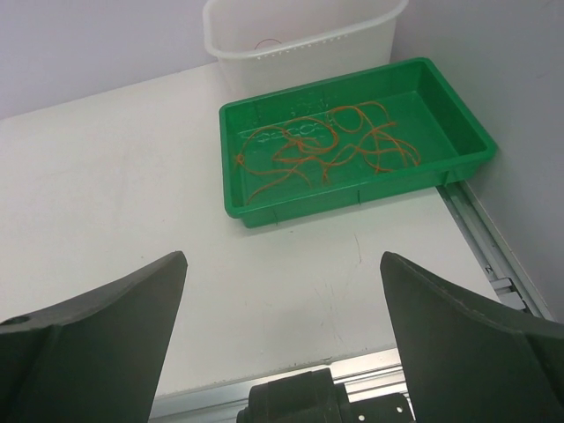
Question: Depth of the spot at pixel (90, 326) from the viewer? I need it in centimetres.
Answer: 7.5 centimetres.

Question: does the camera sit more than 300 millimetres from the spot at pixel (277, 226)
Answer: Yes.

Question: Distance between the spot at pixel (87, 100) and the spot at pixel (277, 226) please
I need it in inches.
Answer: 24.7 inches.

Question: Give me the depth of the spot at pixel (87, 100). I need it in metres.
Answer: 0.821 metres.

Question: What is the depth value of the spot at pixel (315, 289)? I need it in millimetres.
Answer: 450 millimetres.

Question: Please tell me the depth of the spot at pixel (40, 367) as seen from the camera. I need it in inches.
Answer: 2.4 inches.

